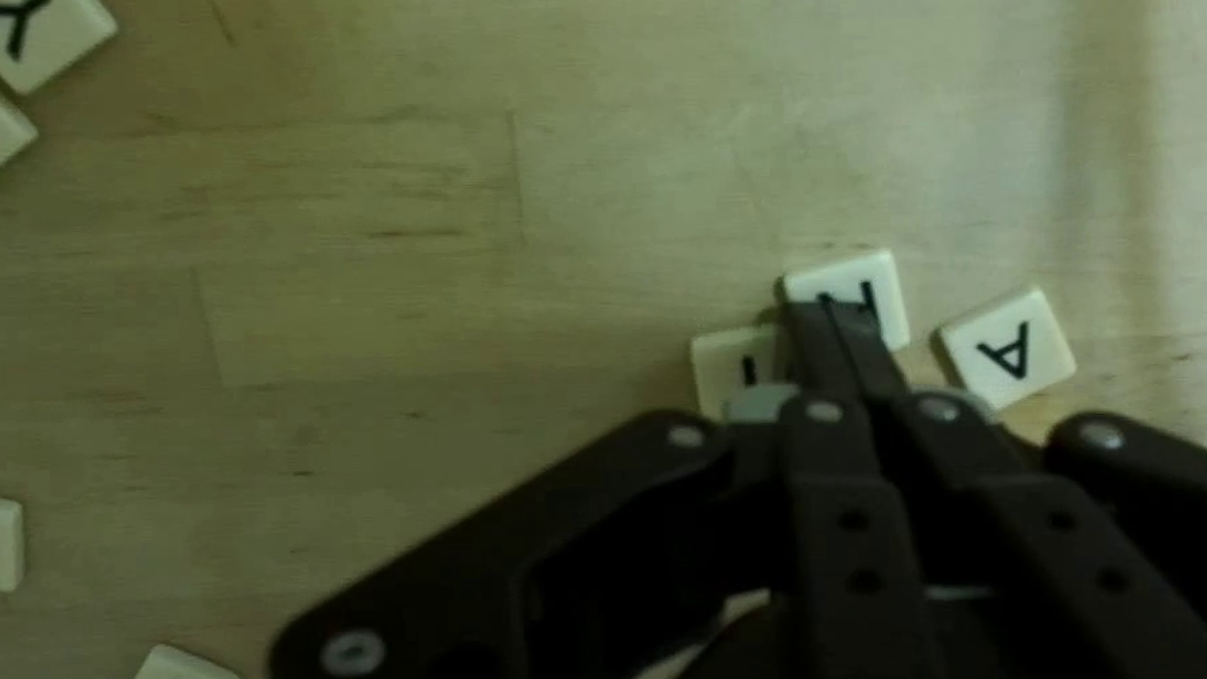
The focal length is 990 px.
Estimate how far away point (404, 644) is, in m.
0.09
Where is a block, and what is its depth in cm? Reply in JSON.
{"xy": [1013, 345], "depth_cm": 17.6}
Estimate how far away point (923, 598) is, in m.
0.09
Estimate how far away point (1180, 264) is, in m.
0.17
